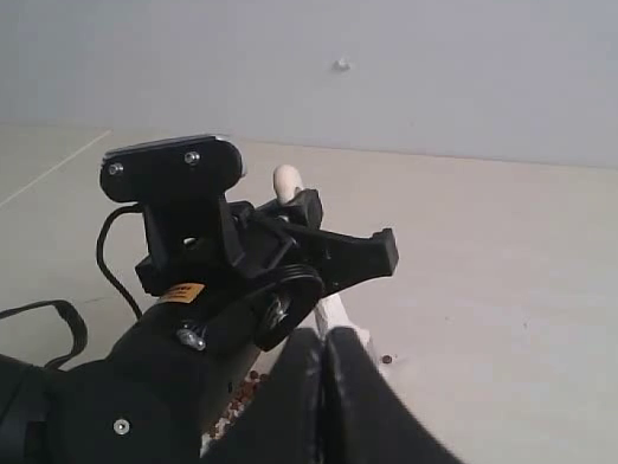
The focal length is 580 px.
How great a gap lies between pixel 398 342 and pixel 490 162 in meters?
0.294

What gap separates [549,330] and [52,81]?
84.5 centimetres

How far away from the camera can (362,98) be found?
73.4 cm

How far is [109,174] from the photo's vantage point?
0.295m

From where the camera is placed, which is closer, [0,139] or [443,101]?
[443,101]

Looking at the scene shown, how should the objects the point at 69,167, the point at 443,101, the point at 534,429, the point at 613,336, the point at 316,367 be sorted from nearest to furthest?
the point at 316,367 < the point at 534,429 < the point at 613,336 < the point at 443,101 < the point at 69,167

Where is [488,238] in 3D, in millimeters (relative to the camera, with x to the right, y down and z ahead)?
(183, 7, 595)

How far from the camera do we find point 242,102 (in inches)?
32.45

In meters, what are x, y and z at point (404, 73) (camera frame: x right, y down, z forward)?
(0.113, -0.188, 0.686)

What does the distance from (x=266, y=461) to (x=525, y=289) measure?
1.644 ft

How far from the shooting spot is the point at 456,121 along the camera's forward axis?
69.4 centimetres

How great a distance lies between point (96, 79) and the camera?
916mm

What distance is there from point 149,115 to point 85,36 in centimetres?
14.3

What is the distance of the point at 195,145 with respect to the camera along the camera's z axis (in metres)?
0.286

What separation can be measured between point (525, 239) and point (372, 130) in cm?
26.2

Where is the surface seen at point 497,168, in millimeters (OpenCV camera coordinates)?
(224, -75, 687)

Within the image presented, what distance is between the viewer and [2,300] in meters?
0.686

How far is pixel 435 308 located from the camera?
53.6cm

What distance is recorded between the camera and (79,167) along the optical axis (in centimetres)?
91.3

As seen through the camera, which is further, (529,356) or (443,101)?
(443,101)

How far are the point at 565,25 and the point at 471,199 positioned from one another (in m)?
0.200

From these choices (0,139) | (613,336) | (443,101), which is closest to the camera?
(613,336)

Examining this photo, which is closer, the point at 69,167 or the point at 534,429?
the point at 534,429
